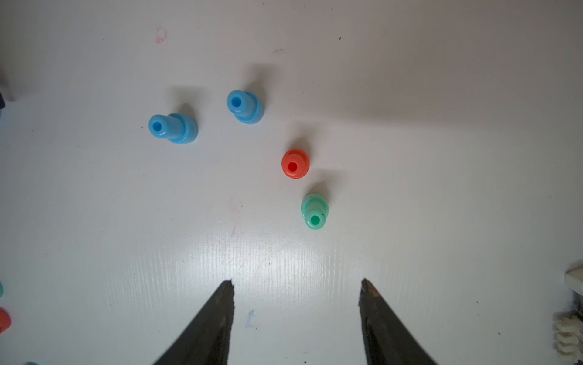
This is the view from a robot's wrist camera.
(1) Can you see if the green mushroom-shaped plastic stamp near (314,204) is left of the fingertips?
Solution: Nope.
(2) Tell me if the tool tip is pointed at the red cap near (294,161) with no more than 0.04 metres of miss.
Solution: Yep.
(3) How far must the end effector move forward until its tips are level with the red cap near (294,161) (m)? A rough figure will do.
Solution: Estimated 0.09 metres.
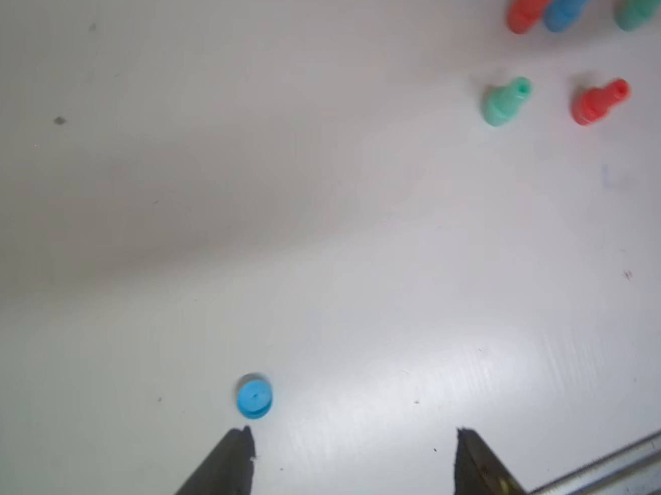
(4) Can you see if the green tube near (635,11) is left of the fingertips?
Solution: Nope.
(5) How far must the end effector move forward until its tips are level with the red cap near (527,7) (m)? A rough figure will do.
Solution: Estimated 0.27 metres.
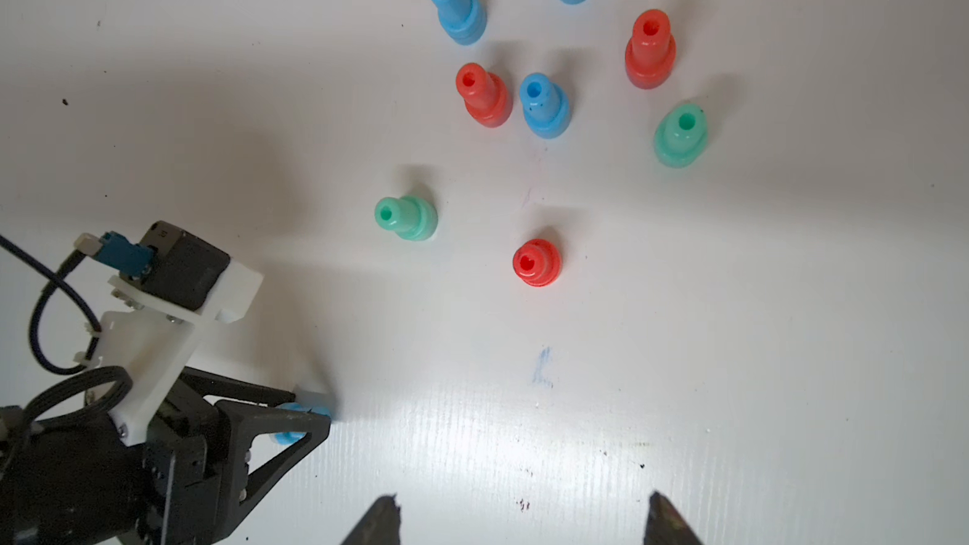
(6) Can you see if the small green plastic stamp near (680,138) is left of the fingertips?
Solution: Nope.
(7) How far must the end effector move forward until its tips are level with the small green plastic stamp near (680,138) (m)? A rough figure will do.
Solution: Estimated 0.15 metres.
